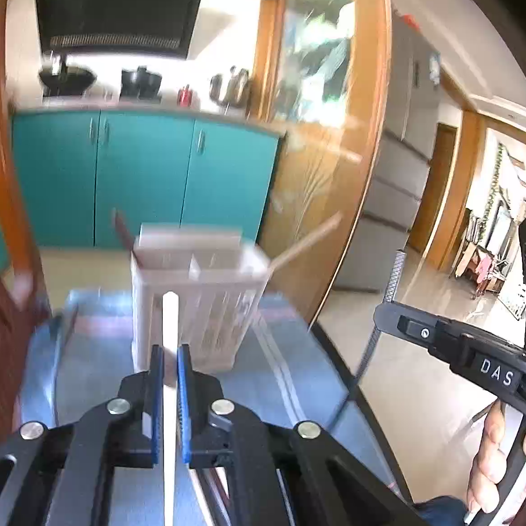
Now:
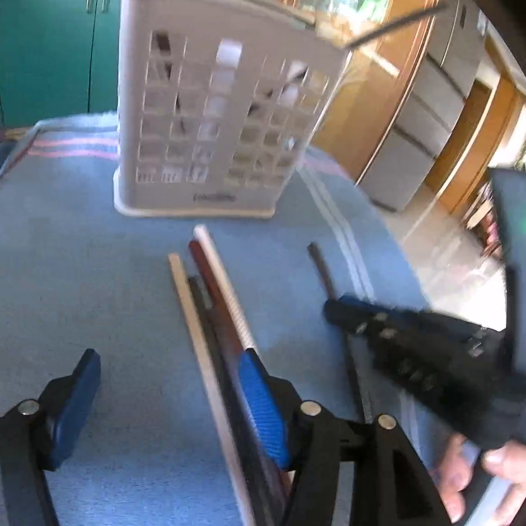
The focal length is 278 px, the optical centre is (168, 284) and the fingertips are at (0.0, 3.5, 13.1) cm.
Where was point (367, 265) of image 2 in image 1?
[297, 389]
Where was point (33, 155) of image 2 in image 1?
[78, 334]
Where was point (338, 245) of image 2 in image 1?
[275, 379]
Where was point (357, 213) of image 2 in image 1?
[295, 349]
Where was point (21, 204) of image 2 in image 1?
[80, 371]
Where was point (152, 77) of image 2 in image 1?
[153, 315]
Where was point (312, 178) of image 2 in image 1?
[263, 330]
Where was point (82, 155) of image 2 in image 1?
[111, 335]
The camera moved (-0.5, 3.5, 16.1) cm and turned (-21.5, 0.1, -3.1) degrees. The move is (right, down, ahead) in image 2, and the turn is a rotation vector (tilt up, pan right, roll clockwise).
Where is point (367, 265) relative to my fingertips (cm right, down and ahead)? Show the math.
In image 1: (297, 389)
Lens distortion: too large to triangulate
Depth ≈ 20.1 cm
Right of the camera ≈ 17.8 cm
Down from the camera ≈ -1.6 cm
Offset = (right, down, depth) − fingertips = (17.8, -1.6, 20.1) − (0.0, 3.5, 13.1) = (17.8, -5.1, 7.0) cm
If I closed now, would that point be between the fingertips? no
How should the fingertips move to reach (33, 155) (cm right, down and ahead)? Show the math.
In image 1: (78, 334)
Lens distortion: too large to triangulate
Depth ≈ 20.9 cm
Right of the camera ≈ -12.1 cm
Down from the camera ≈ -11.6 cm
Offset = (right, down, depth) − fingertips = (-12.1, -11.6, 20.9) − (0.0, 3.5, 13.1) = (-12.1, -15.1, 7.8) cm
If I closed now, would that point be between the fingertips? no
